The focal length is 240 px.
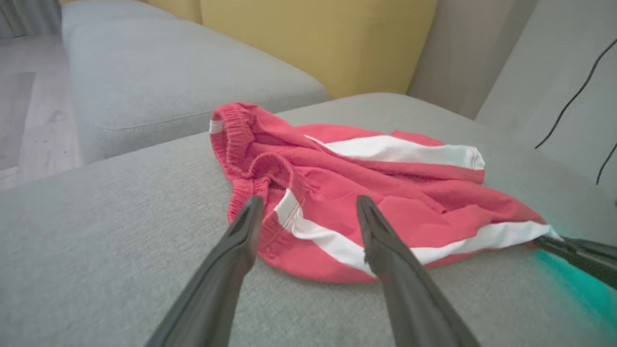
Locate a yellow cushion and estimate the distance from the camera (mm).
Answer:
(313,38), 710 mm

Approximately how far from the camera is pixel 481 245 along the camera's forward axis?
0.187 meters

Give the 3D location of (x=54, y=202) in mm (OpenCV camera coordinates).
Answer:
(-224, 16, 197)

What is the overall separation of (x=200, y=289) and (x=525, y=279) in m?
0.258

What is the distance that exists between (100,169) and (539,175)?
55.8cm

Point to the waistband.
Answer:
(224, 144)

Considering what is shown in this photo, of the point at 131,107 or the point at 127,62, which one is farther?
the point at 127,62

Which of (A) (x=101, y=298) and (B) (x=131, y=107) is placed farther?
(B) (x=131, y=107)

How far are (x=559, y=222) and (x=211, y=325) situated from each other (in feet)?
1.207

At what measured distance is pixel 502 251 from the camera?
0.693ft

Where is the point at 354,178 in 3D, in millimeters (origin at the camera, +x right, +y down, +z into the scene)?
(40, -5, 203)

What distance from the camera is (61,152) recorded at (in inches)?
32.57

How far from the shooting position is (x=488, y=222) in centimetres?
19.6

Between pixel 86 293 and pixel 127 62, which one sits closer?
pixel 86 293

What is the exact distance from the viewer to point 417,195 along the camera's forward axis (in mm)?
203

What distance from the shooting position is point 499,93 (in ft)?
2.755

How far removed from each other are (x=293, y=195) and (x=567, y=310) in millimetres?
244

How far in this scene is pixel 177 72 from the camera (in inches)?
20.67

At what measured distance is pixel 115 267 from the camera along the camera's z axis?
157mm
